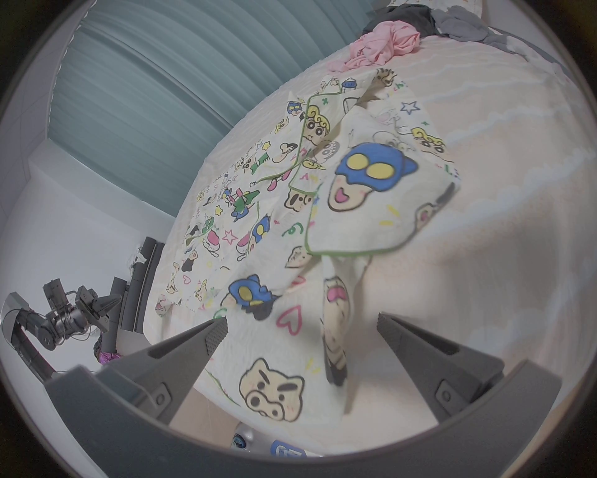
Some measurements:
Is the spot at [282, 339] or is the spot at [386, 213] the farther one from the camera? Answer in a sentence.

Out of the spot at [282, 339] and the spot at [386, 213], the one further from the camera is the spot at [282, 339].

The spot at [391, 359] or the spot at [159, 189], farther from camera? Answer in a sentence.

Given the spot at [391, 359] and the spot at [159, 189], the farther one from the lens is the spot at [159, 189].

Please estimate how far the spot at [178, 272] lies from the spot at [391, 359]. In cm, please. Answer in a sentence.

The spot at [391, 359] lies at a distance from the spot at [178, 272] of about 37.4 centimeters.

